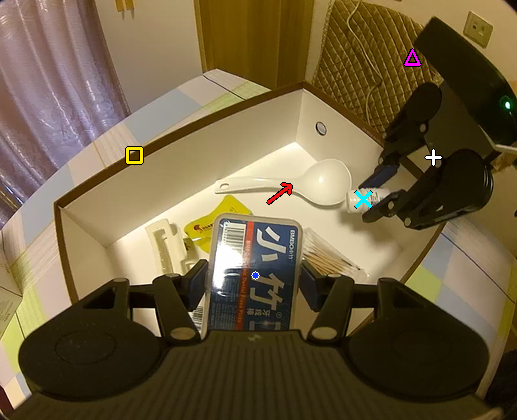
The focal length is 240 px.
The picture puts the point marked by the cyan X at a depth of 22.3cm.
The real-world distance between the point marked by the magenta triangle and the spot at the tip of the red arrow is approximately 61.7cm.
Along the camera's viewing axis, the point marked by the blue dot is 13.1cm out.
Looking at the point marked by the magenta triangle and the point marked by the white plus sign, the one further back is the point marked by the magenta triangle.
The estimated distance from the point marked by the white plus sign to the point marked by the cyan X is 8.5cm.
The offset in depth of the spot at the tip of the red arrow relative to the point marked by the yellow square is 9.9cm.
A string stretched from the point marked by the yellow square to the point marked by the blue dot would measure 17.7cm.
